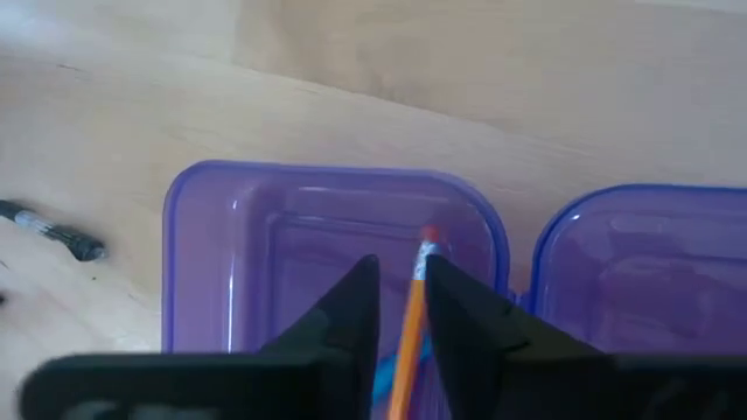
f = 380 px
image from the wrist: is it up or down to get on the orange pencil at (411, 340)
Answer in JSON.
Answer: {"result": "down"}
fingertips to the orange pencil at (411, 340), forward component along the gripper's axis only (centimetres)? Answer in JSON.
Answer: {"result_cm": 0.6}
